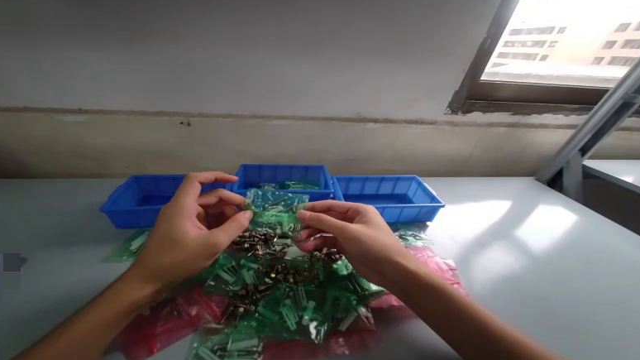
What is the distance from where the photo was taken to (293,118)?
0.49 metres

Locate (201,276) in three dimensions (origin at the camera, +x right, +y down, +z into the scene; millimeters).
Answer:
(-124, 132, 274)

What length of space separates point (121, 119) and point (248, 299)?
465 millimetres

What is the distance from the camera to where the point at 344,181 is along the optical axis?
430mm

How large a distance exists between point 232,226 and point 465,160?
0.57 meters

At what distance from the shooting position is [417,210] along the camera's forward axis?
376 mm

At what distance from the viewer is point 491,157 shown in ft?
1.99

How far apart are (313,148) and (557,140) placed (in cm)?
54.0

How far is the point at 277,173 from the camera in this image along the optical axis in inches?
17.91

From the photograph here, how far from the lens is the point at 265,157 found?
0.55m

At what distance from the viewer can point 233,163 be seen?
550mm

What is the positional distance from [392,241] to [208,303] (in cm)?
19.0

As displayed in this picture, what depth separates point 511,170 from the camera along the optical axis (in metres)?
0.63

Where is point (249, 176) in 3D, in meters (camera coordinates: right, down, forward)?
(-0.121, -0.008, 0.439)

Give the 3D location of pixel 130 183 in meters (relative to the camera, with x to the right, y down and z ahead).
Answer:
(-0.273, 0.007, 0.363)

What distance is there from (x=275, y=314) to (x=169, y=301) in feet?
0.34

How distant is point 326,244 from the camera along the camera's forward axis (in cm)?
28.4

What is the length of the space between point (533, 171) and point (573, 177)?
86 mm
